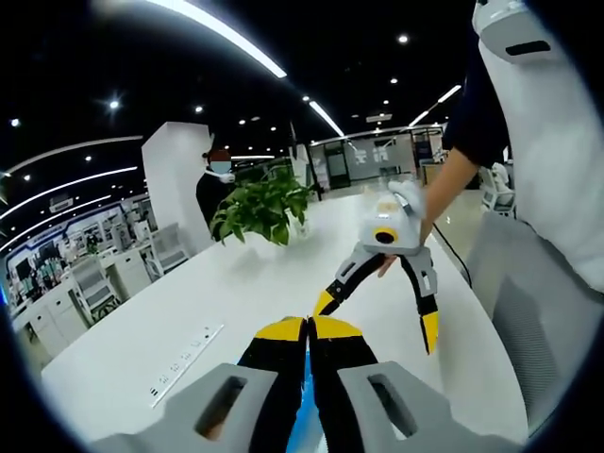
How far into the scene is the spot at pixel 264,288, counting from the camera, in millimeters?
It's roughly 557 millimeters from the lens.
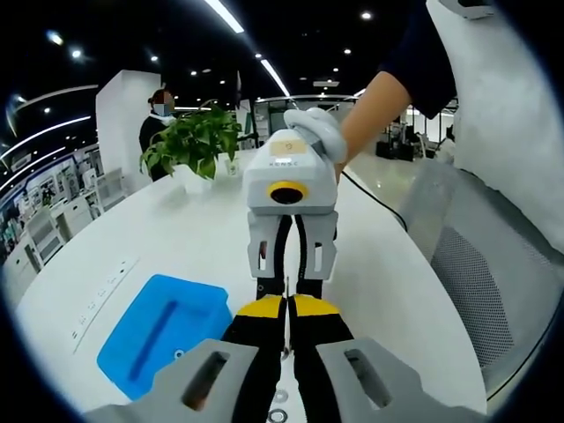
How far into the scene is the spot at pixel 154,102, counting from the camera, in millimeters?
It's roughly 1047 millimeters from the lens.
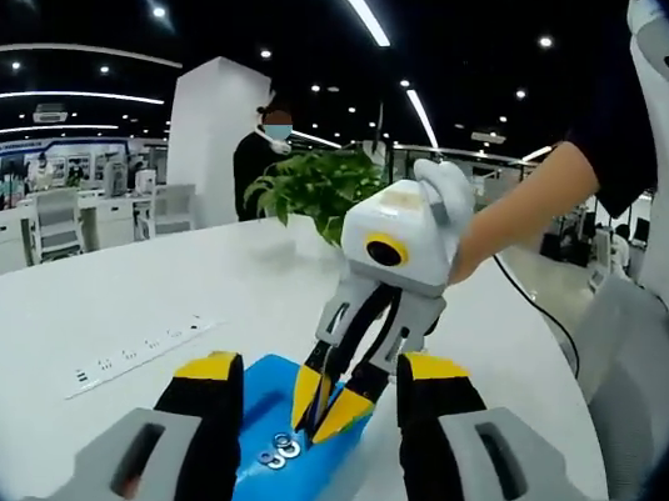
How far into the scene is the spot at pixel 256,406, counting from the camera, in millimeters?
It's roughly 228 millimeters from the lens.
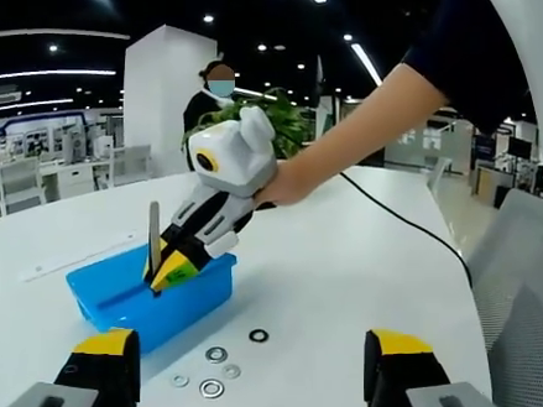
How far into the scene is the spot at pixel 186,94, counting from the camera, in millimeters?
It's roughly 3134 millimeters from the lens.
